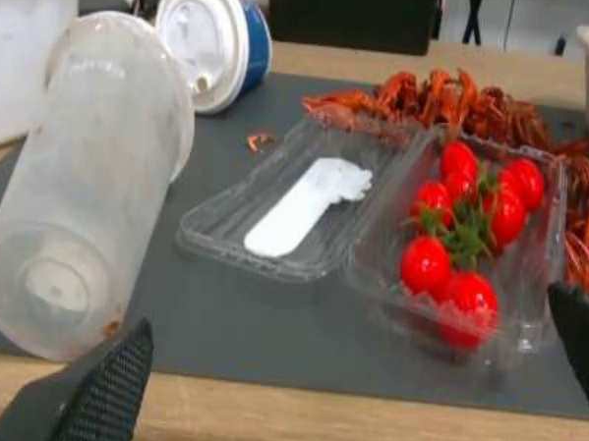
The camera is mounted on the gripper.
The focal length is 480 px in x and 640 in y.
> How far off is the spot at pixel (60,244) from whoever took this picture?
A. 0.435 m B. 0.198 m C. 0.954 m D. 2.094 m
B
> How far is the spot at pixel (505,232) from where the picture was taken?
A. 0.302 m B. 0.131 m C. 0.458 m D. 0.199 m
A
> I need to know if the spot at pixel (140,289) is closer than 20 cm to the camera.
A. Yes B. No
B
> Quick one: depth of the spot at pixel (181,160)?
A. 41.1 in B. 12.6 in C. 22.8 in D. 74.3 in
B
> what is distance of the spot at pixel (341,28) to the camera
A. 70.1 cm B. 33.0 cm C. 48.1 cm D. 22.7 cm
A
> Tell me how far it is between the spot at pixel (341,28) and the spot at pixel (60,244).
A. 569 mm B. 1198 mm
A
